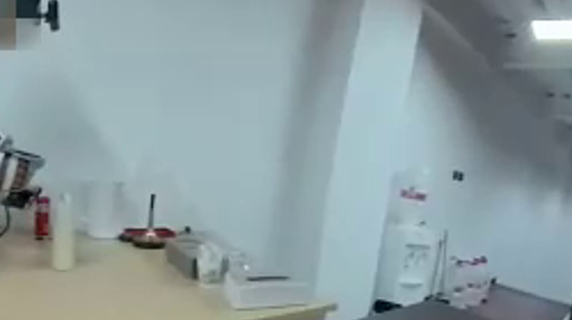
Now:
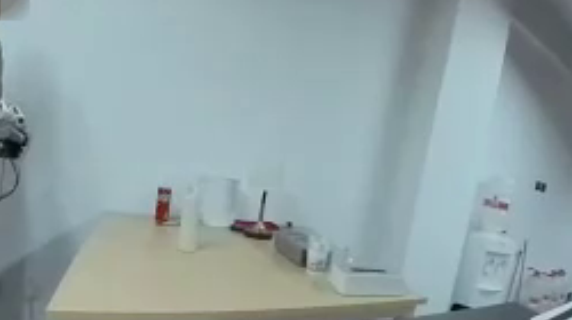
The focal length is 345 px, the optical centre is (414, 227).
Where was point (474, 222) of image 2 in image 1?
[391, 215]
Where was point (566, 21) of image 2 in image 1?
[480, 10]
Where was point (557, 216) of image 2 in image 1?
[475, 204]
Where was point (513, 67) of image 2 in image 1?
[426, 54]
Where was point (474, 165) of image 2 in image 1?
[388, 156]
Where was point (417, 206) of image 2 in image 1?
[328, 202]
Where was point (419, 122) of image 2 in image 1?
[327, 112]
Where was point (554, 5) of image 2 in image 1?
out of view
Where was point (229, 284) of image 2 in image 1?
[106, 308]
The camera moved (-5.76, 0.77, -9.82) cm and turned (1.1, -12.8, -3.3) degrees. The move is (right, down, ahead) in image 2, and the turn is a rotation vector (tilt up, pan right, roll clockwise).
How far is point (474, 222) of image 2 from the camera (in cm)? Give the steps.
Same point in image 1: (391, 215)
Lens distortion: small
With the camera's turn undone = (391, 215) rotated by (-1.1, 12.8, 3.3) degrees = (469, 222)
Disparity in x = 469 - 474 = -5 px, too small to triangulate
Depth by eye ≈ 265.6 cm
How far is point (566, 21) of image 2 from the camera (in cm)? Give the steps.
Same point in image 1: (480, 10)
Lens distortion: too large to triangulate
Depth by eye ≈ 288.0 cm
